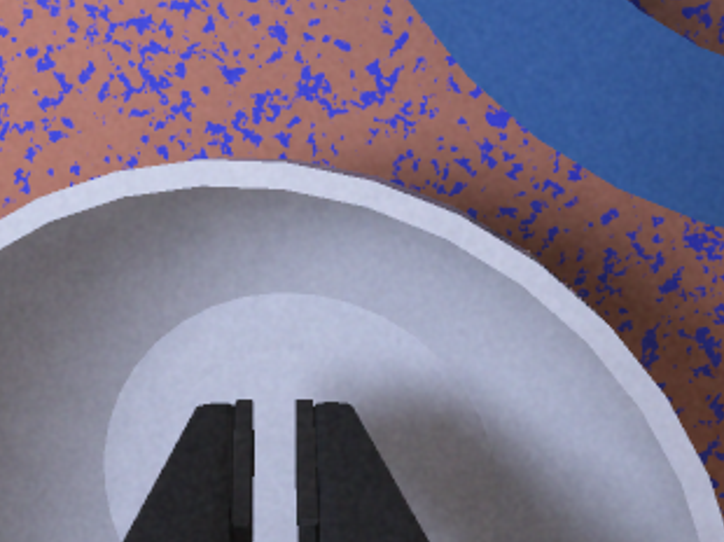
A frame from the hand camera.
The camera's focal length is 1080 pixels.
distance camera to the bowl at (272, 307) (cm):
16
pixel (377, 356) distance from viewpoint (cm):
16
pixel (620, 253) distance to camera (cm):
16
